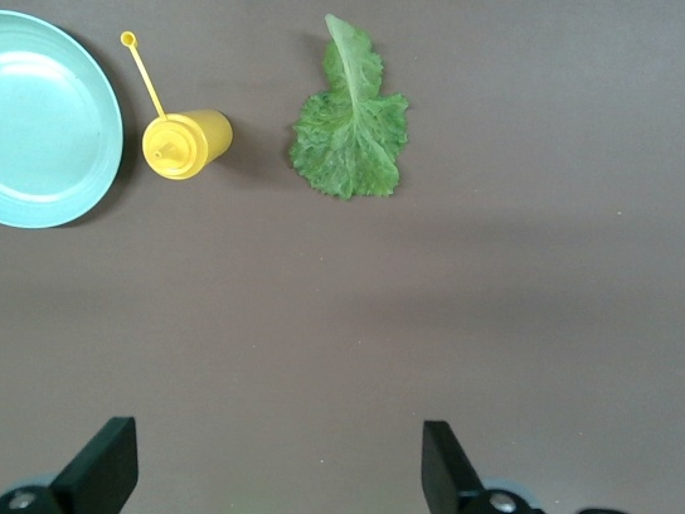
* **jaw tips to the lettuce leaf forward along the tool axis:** 0.319 m
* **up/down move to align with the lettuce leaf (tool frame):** up: 0.145 m
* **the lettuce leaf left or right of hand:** right
